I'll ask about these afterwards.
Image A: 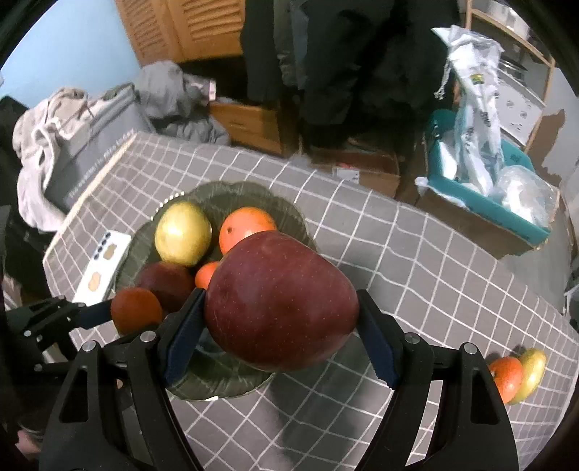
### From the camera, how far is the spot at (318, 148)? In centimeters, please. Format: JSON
{"estimate_cm": 65.1}

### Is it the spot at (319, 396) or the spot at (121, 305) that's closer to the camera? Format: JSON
{"estimate": "spot at (121, 305)"}

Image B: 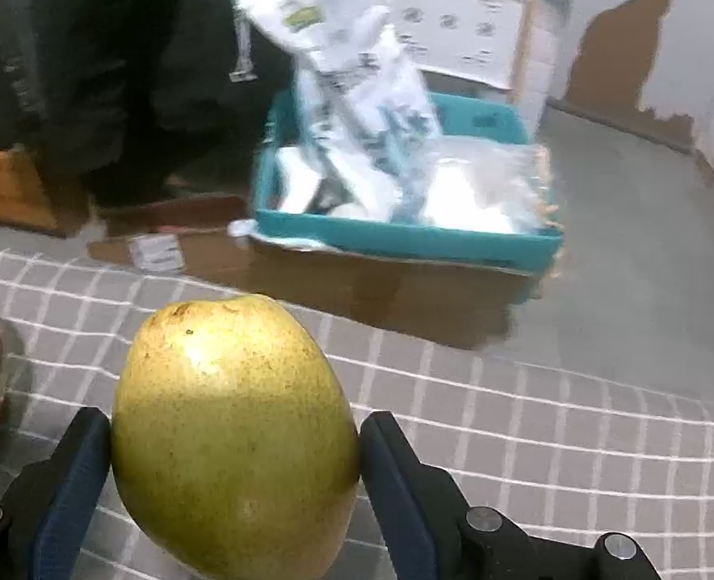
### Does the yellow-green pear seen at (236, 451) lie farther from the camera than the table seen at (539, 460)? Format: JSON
{"estimate": false}

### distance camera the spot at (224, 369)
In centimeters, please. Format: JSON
{"estimate_cm": 9.7}

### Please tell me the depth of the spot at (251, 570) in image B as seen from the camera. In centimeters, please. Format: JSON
{"estimate_cm": 9.9}

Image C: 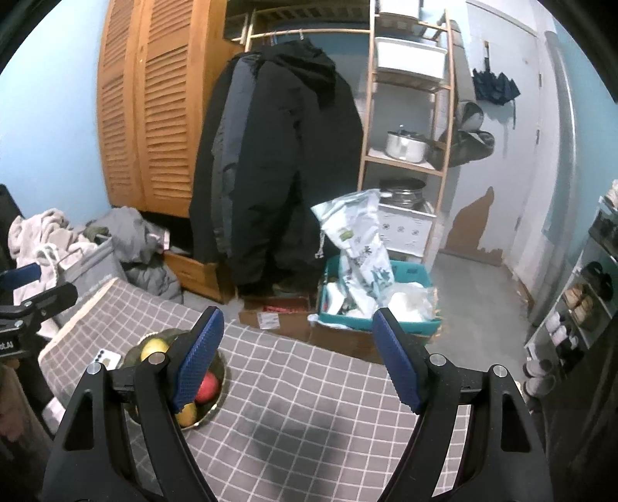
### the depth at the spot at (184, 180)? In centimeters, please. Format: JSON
{"estimate_cm": 78.1}

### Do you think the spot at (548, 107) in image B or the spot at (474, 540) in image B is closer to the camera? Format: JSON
{"estimate": "spot at (474, 540) in image B"}

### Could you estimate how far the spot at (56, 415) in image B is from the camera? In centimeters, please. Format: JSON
{"estimate_cm": 30.3}

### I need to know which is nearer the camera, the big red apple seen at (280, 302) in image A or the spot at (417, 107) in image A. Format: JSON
{"estimate": "big red apple seen at (280, 302) in image A"}

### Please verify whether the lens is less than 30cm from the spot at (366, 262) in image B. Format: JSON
{"estimate": false}

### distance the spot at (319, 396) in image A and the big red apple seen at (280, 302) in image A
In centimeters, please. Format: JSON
{"estimate_cm": 14.5}

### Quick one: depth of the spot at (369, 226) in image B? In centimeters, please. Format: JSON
{"estimate_cm": 51.2}

